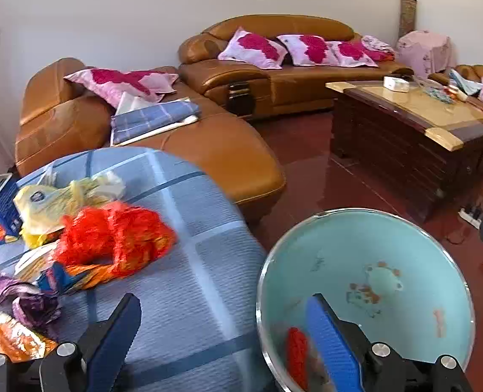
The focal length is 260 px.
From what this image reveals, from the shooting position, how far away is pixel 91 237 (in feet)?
0.700

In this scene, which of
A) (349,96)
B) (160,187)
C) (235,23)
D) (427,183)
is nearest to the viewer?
(160,187)

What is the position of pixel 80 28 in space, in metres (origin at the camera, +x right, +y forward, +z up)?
(-1.358, 1.649, 1.566)

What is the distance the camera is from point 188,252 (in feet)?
0.731

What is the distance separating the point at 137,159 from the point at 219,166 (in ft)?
1.499

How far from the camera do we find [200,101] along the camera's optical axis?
1305 mm

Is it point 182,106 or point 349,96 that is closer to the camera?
point 182,106

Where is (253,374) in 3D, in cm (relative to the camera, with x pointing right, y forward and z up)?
(1.0, 14.8, -12.0)

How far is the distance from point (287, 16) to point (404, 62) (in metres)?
1.798

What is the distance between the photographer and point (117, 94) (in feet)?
3.799

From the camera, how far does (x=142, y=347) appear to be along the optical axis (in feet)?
0.506

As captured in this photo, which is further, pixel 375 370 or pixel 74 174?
pixel 74 174

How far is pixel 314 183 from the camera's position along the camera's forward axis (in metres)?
1.334

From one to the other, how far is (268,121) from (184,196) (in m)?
1.795

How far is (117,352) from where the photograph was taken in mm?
77

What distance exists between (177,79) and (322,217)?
6.704 feet

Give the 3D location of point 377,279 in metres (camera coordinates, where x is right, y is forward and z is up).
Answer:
(0.186, 0.307, -0.106)

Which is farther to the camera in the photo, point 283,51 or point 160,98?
point 283,51

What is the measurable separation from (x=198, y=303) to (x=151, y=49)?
2.519 m

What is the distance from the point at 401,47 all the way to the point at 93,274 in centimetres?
405.8

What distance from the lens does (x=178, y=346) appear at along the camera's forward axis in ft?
0.509

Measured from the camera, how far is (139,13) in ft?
5.980

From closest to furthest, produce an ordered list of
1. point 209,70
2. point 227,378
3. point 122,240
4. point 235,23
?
point 227,378, point 122,240, point 209,70, point 235,23
